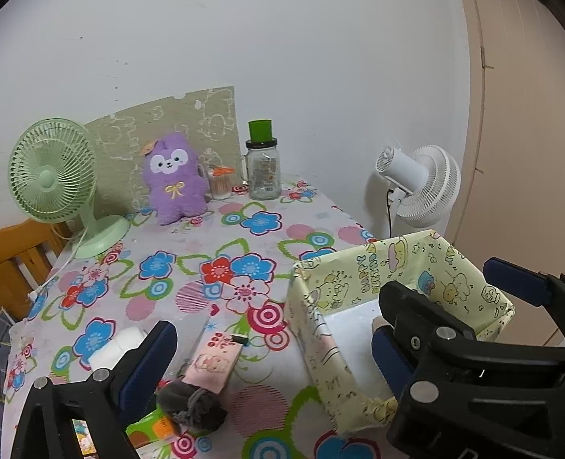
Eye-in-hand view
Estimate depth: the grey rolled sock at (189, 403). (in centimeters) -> 16.5 centimeters
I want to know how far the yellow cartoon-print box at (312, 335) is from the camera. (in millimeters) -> 185 millimeters
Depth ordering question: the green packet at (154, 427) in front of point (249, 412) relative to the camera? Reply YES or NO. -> YES
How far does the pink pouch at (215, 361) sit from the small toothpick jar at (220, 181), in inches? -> 18.0 inches
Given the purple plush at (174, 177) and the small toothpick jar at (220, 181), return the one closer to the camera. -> the purple plush
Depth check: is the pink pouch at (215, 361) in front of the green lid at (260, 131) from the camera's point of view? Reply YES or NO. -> YES
